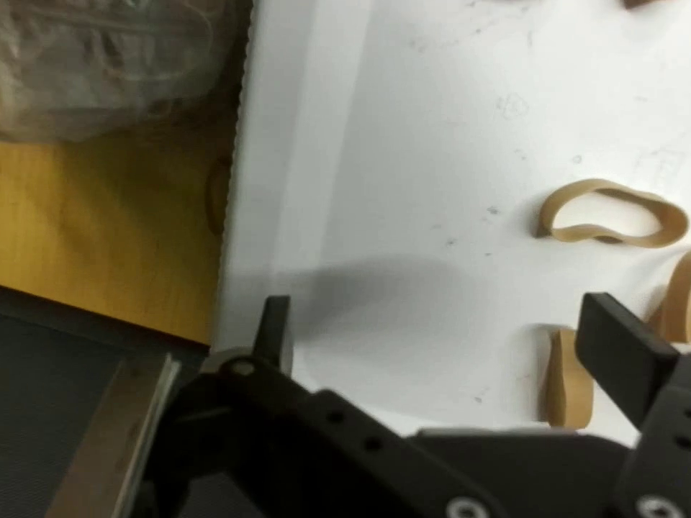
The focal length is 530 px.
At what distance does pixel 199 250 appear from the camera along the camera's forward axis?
16.01 inches

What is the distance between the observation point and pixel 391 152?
215 mm

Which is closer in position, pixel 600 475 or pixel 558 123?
pixel 600 475

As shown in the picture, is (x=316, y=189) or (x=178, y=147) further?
(x=178, y=147)

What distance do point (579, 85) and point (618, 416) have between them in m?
0.15

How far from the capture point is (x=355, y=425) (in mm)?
88

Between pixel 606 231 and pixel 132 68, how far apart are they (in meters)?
0.21

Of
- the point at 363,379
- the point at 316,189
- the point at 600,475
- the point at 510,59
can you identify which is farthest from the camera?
the point at 363,379

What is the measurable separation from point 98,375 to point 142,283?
9.4cm

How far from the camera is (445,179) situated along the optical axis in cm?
21.8

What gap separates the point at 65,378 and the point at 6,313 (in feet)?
0.25

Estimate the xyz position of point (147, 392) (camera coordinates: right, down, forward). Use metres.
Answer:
(-0.040, 0.027, 0.106)

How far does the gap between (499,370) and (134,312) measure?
11.95 inches

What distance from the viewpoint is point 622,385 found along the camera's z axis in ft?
0.45

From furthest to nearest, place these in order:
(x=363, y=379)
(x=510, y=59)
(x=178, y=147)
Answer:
1. (x=178, y=147)
2. (x=363, y=379)
3. (x=510, y=59)

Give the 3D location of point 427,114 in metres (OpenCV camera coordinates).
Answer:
(0.033, -0.057, 0.209)

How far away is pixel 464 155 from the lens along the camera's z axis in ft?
0.70

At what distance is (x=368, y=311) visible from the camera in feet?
0.79

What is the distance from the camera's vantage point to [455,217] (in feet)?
0.73

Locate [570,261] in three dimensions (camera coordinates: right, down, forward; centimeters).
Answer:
(9.7, 0.1, 22.7)

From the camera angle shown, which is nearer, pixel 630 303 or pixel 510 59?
pixel 510 59

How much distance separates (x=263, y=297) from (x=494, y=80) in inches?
5.25

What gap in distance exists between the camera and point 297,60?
8.00 inches
